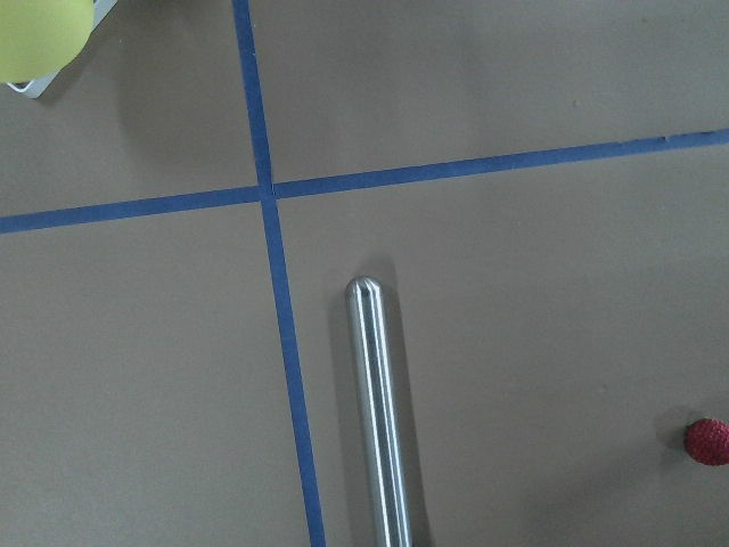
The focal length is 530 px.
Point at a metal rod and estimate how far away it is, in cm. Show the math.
Position in the image: (366, 301)
Endpoints: (361, 414), (394, 410)
Apparent span = √((394 - 361)² + (414 - 410)²) = 33 px
Actual span ≈ 2.1 cm
Depth = focal length · actual span / apparent span = 530 · 2.1 / 33 = 33.7 cm
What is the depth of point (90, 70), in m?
0.32
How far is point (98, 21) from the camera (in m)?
0.31
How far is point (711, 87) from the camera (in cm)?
35.3
